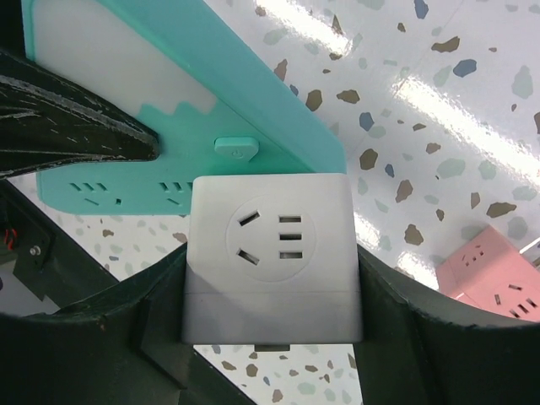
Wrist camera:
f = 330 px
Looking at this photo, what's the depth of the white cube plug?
10.7 centimeters.
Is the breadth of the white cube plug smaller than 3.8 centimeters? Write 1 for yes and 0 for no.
0
